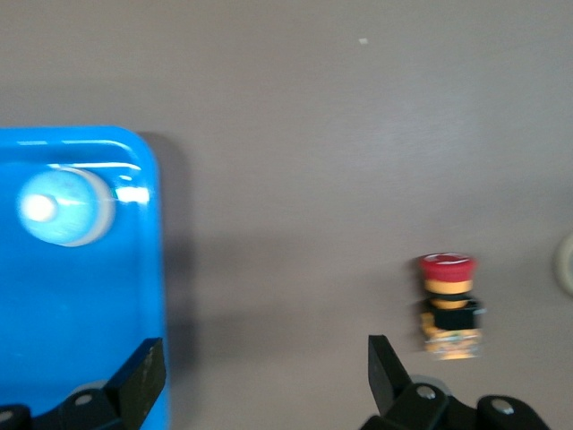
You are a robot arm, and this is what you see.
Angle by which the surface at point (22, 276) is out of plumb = 89 degrees
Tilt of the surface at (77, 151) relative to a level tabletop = 70 degrees
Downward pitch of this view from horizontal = 87 degrees
